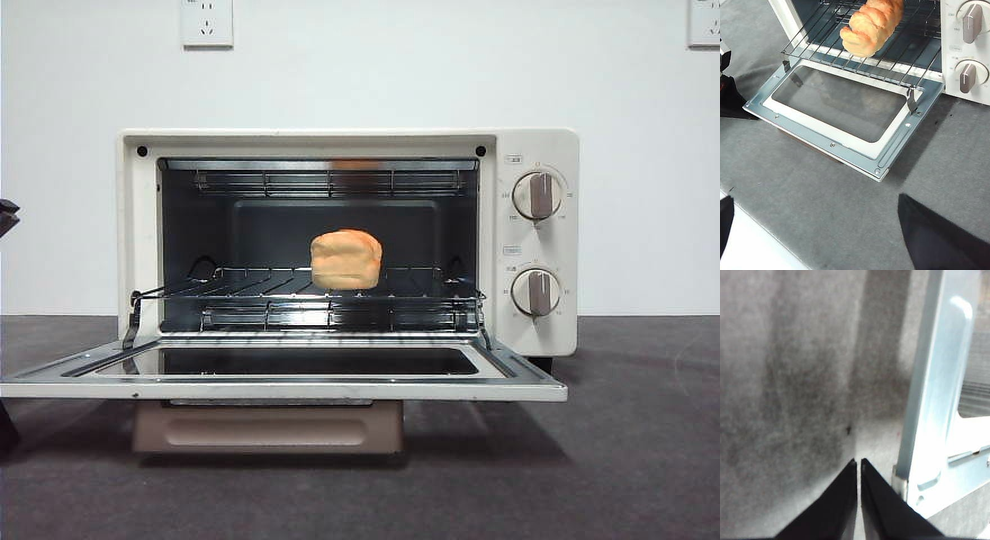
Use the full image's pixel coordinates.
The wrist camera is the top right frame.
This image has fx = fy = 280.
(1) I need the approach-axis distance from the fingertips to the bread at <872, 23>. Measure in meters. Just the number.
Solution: 0.297
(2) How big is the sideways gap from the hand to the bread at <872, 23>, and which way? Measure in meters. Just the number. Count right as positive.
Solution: +0.076
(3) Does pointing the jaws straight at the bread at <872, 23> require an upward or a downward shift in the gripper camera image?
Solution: up
